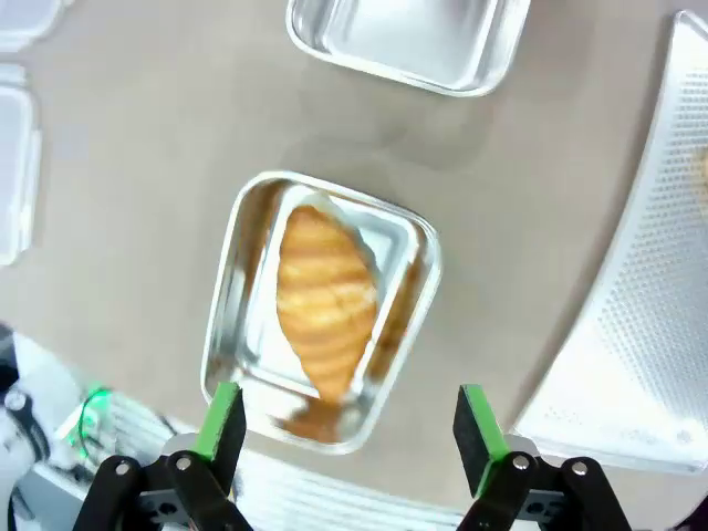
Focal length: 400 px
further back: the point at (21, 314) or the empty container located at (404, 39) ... The point at (21, 314)
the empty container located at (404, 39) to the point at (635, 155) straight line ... 0.189 metres
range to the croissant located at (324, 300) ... 0.255 metres
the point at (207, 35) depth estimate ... 0.243 metres
